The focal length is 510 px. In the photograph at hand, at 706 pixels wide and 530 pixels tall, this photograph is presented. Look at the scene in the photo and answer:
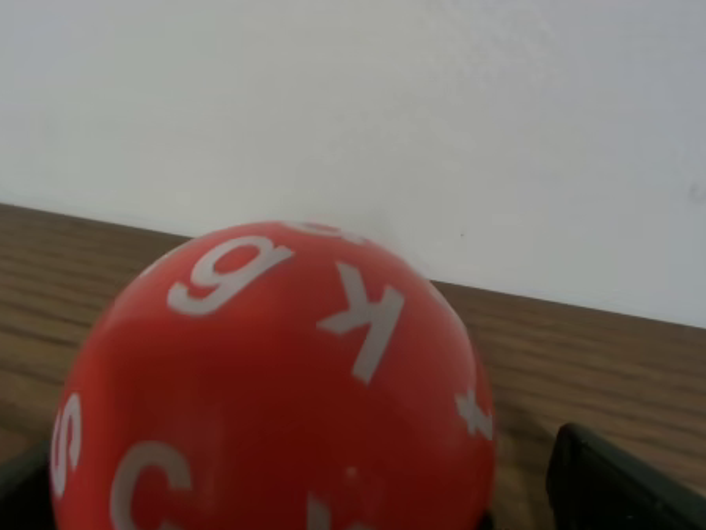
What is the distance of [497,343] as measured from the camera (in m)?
0.14

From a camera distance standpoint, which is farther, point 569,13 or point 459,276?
point 459,276

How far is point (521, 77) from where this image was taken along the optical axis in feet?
0.39

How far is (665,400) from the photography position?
13.0cm

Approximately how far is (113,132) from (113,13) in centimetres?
3.6

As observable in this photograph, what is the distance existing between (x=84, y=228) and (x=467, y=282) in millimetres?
132

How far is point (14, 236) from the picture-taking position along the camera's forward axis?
16.9cm

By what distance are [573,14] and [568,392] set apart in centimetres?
8.7

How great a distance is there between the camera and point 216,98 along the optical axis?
5.47 inches

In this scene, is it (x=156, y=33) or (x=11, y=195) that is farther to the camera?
(x=11, y=195)

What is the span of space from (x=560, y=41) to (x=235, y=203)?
99 mm

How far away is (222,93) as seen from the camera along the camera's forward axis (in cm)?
13.8

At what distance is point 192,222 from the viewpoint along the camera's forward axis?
16.9cm

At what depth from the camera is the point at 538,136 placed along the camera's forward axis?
0.414ft

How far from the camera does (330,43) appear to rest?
0.12 metres

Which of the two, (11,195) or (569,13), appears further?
(11,195)

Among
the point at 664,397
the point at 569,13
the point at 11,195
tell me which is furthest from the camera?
the point at 11,195

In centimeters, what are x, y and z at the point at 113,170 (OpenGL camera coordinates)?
(-7.9, 3.1, -16.3)

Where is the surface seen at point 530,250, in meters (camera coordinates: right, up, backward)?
(0.049, 0.004, -0.146)

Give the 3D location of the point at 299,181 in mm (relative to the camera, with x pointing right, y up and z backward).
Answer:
(-16, 24, -149)

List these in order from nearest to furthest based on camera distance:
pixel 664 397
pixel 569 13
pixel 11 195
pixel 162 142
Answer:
1. pixel 569 13
2. pixel 664 397
3. pixel 162 142
4. pixel 11 195

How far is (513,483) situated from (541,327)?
0.165 feet

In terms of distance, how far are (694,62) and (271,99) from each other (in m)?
0.10
